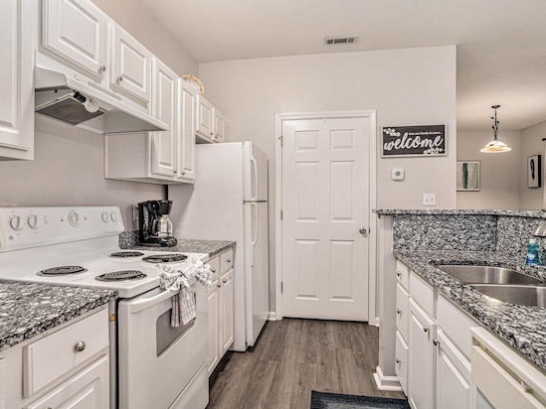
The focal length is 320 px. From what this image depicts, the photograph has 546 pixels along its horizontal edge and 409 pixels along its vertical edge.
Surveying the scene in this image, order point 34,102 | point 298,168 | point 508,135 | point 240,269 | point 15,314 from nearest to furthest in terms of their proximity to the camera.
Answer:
point 15,314
point 34,102
point 240,269
point 298,168
point 508,135

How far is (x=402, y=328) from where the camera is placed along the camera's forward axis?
189cm

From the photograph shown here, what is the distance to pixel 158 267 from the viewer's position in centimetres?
154

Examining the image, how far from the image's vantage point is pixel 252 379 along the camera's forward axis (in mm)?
2170

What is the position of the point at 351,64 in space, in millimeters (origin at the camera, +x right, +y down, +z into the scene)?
(799, -1434, 3288)

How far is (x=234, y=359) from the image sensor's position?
244cm

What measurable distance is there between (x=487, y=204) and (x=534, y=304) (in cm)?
585

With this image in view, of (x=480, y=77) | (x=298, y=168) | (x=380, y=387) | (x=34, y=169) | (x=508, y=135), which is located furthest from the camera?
(x=508, y=135)

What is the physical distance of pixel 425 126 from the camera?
3.15 metres

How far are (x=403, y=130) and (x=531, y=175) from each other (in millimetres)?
4273

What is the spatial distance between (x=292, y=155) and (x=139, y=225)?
67.5 inches

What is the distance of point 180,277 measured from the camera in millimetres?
1449

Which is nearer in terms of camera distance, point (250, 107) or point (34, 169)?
point (34, 169)

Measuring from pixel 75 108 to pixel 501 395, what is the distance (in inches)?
72.0

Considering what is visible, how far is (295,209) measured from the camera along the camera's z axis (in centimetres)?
335

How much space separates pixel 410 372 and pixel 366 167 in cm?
201

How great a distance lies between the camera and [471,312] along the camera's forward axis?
38.6 inches

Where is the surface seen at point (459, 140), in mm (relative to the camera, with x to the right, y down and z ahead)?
(3708, -1274, 6442)

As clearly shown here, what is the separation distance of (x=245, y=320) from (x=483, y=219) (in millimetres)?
1833

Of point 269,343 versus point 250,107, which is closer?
point 269,343

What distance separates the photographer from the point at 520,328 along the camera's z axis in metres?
0.80

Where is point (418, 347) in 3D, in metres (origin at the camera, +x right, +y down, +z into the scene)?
(0.71, 0.70, 1.58)
